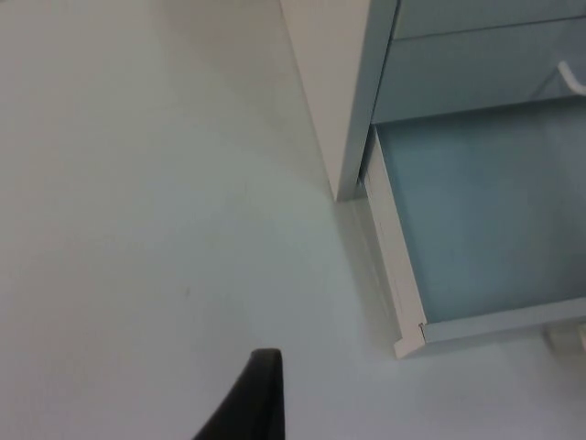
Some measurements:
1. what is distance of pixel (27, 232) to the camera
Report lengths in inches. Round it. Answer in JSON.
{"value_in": 18}
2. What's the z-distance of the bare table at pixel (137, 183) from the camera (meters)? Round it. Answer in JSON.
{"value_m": 0.48}
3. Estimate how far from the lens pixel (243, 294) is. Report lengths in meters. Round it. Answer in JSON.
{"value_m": 0.43}
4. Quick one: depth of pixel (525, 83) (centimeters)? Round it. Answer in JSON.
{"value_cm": 38}
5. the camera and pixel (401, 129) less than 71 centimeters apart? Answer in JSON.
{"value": true}
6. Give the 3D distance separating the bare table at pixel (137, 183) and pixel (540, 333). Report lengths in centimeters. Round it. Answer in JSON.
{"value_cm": 34}
